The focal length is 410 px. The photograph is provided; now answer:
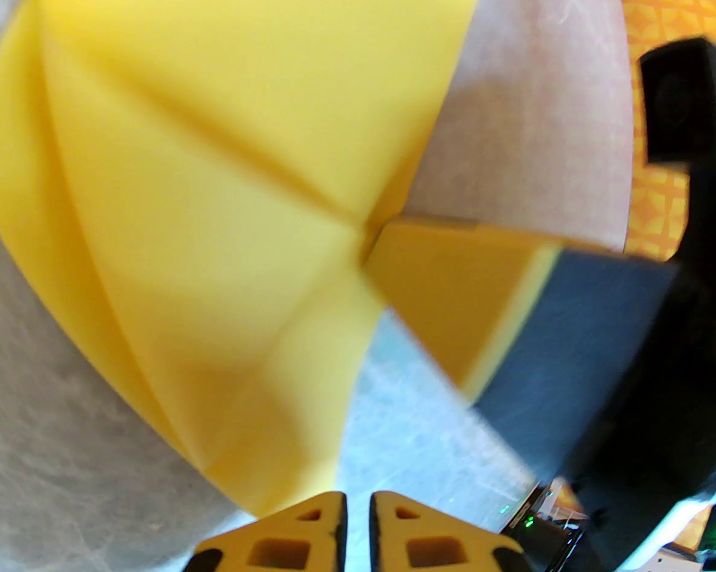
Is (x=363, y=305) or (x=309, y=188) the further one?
(x=363, y=305)

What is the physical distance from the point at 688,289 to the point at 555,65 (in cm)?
15.2

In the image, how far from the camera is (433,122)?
106mm

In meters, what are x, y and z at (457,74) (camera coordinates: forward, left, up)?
(0.110, -0.031, 0.065)

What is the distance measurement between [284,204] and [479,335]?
45 mm

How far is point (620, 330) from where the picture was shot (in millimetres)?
70

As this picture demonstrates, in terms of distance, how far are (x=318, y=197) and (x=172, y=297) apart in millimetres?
36

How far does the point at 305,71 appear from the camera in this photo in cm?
7.3

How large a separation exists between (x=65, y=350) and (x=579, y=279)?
0.301ft

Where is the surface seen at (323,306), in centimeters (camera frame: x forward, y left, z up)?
(9.2, 0.8, -0.5)

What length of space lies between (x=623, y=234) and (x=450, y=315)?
45.6 centimetres

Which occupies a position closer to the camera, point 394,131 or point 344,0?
point 344,0

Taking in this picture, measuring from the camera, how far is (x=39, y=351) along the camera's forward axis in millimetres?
50

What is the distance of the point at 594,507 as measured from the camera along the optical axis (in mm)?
75

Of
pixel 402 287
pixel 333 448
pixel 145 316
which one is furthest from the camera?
pixel 333 448

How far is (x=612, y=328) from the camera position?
70 mm

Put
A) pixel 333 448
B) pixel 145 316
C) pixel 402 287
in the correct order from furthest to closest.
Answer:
pixel 333 448, pixel 402 287, pixel 145 316

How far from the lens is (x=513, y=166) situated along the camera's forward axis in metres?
0.147

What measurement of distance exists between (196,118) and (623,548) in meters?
0.124

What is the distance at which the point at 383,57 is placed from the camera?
3.41 inches

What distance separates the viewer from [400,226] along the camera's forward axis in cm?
9.0

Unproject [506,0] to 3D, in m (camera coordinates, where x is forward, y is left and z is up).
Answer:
(0.123, -0.060, 0.115)

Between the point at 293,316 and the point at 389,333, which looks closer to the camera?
the point at 293,316
